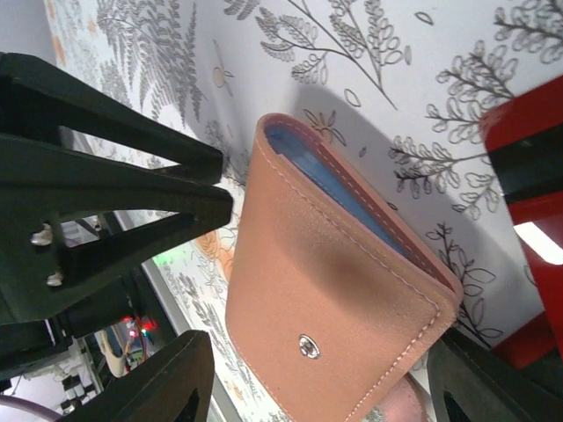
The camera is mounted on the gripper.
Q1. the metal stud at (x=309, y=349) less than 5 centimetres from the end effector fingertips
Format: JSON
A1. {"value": true}

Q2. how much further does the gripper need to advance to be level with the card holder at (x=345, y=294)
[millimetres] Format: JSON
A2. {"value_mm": 8}

